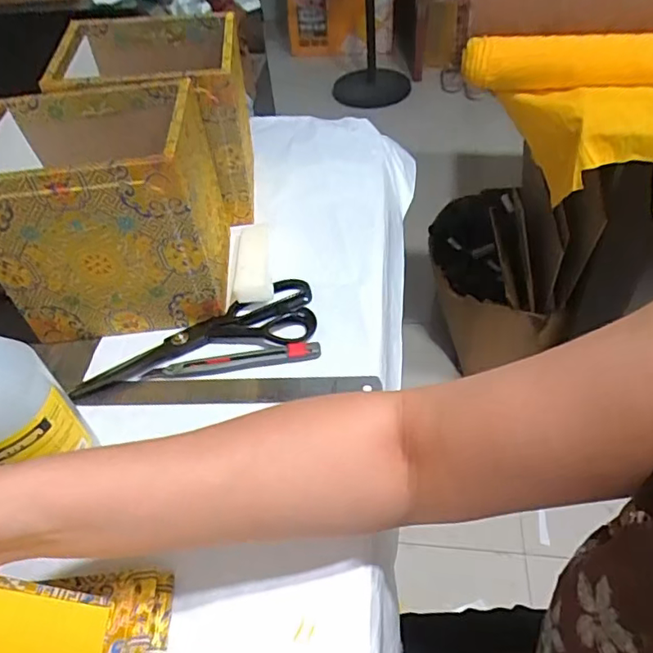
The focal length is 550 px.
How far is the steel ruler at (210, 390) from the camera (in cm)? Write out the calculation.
Opposite edges: (92, 394), (381, 388)
Actual span across the line of sight ≈ 25.7 cm
Span in the image = √((381 - 92)² + (394 - 388)²) = 289 px
Distance from the camera = focal length × actual span / span in the image = 550 × 25.7 / 289 = 48.9 cm
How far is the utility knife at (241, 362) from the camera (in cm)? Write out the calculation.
Opposite edges: (141, 376), (320, 348)
Actual span across the line of sight ≈ 16.5 cm
Span in the image = √((320 - 141)² + (376 - 348)²) = 181 px
Distance from the camera = focal length × actual span / span in the image = 550 × 16.5 / 181 = 50.1 cm
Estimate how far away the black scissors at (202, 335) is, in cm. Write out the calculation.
Opposite edges: (71, 391), (317, 326)
Actual span across the line of sight ≈ 24.4 cm
Span in the image = √((317 - 71)² + (391 - 326)²) = 254 px
Distance from the camera = focal length × actual span / span in the image = 550 × 24.4 / 254 = 52.8 cm
